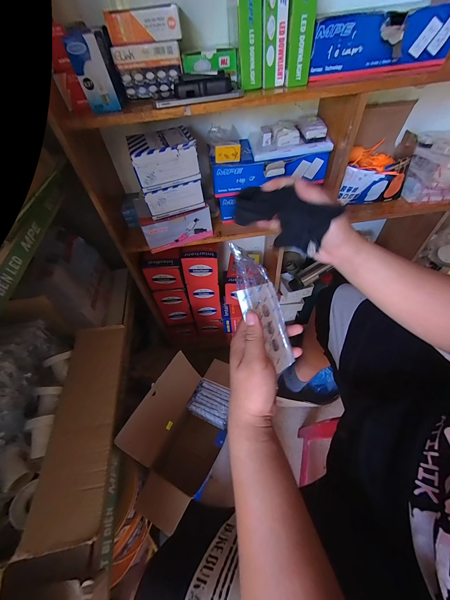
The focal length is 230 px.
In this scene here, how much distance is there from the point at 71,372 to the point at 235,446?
0.34 m

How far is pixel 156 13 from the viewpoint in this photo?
0.40 m

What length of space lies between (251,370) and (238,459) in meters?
0.10

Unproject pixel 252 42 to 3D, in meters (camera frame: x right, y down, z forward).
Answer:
(0.049, -0.463, 0.421)

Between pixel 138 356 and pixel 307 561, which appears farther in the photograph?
pixel 138 356

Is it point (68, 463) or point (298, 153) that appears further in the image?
point (298, 153)

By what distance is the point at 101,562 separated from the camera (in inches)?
17.75

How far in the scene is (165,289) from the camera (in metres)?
0.84

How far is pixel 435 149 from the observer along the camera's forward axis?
25.46 inches

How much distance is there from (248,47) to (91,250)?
27.25 inches

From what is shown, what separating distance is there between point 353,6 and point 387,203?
18.25 inches

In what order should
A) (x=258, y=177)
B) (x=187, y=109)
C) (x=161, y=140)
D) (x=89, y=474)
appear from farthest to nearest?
(x=258, y=177)
(x=161, y=140)
(x=187, y=109)
(x=89, y=474)

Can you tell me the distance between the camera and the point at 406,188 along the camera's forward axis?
0.70m

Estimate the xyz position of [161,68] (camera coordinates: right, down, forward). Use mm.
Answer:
(-123, -448, 454)

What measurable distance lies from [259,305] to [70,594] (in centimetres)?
54.7

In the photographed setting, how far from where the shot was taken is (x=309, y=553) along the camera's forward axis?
21.6 cm

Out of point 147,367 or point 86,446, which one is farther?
point 147,367

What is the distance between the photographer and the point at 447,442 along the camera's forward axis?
0.26 meters

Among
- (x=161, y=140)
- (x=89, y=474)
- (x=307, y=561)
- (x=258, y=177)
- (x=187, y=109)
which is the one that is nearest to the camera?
(x=307, y=561)

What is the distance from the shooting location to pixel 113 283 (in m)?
0.88

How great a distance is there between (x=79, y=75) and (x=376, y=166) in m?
0.73

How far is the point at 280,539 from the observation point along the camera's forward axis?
215 mm

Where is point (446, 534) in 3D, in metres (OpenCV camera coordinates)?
(0.177, 0.187, 0.188)
